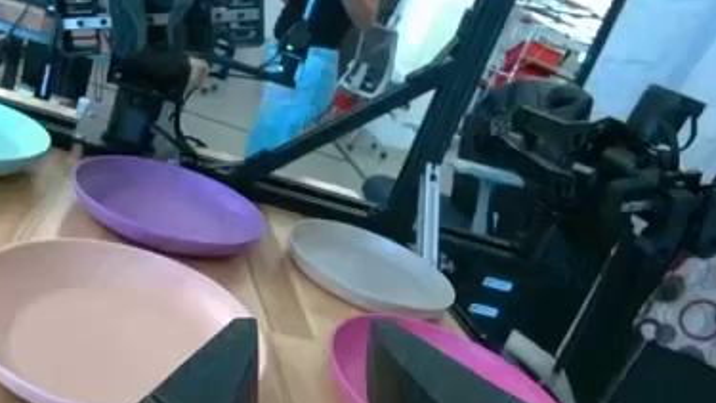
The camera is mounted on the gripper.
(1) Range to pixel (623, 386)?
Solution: 89.5 inches
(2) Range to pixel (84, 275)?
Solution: 17.6 inches
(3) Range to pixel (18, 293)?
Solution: 15.5 inches
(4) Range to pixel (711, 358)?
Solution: 81.9 inches
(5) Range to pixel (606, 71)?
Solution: 103.8 inches
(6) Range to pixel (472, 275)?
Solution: 35.4 inches
